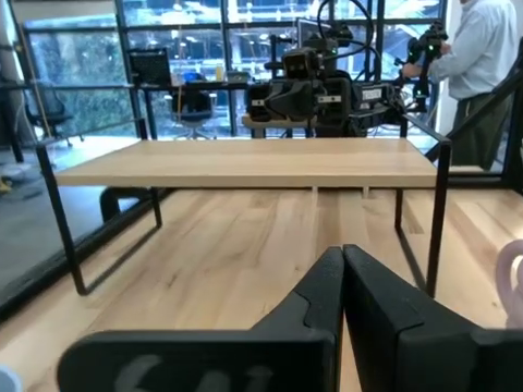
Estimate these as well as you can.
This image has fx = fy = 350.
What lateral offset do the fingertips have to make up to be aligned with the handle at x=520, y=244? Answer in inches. Right 7.2 inches.
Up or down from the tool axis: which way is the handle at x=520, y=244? Down.
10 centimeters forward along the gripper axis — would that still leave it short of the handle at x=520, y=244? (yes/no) Yes.
